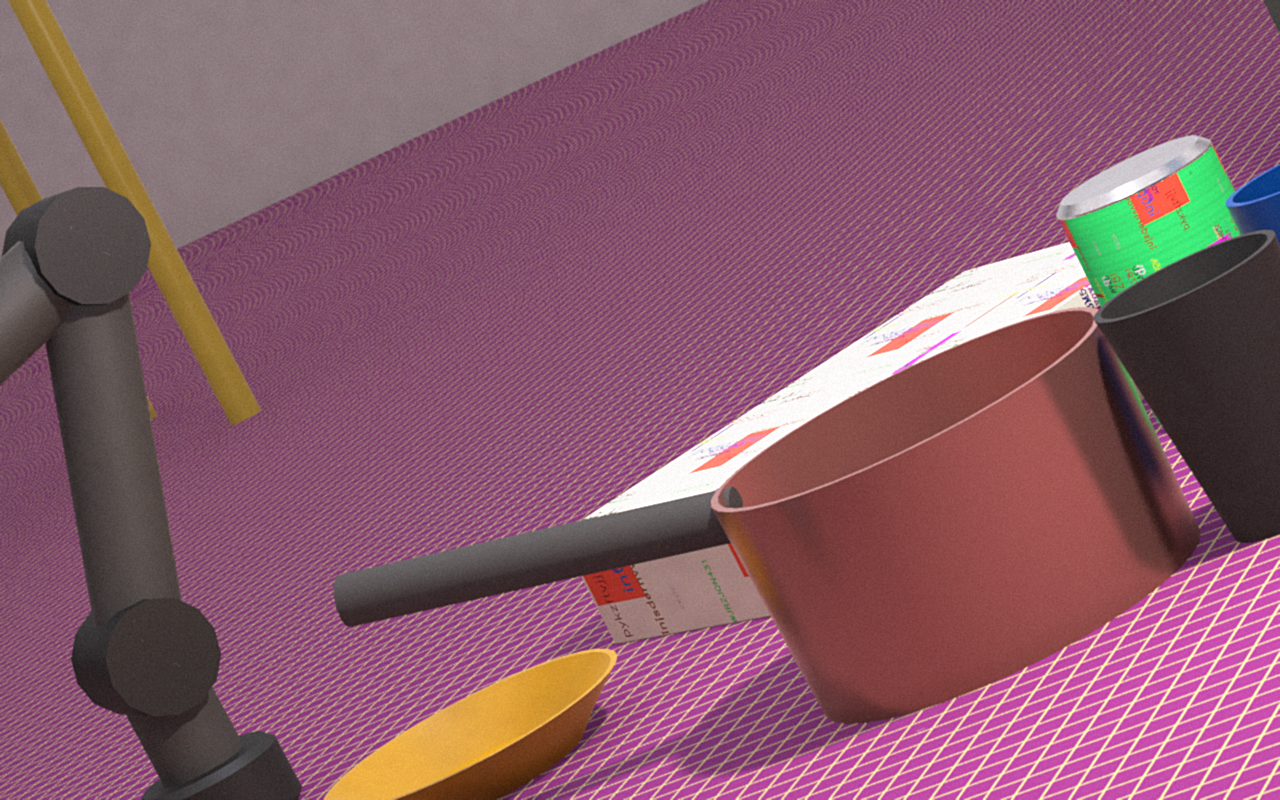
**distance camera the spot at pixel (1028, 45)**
3.49 m

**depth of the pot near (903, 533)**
1.65 m

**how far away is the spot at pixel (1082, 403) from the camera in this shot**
1.66 m

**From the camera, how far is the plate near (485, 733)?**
1.96 m

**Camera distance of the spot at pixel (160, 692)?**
2.04 m

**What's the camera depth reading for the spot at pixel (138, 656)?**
2.03 m

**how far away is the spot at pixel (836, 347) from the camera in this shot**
2.56 m

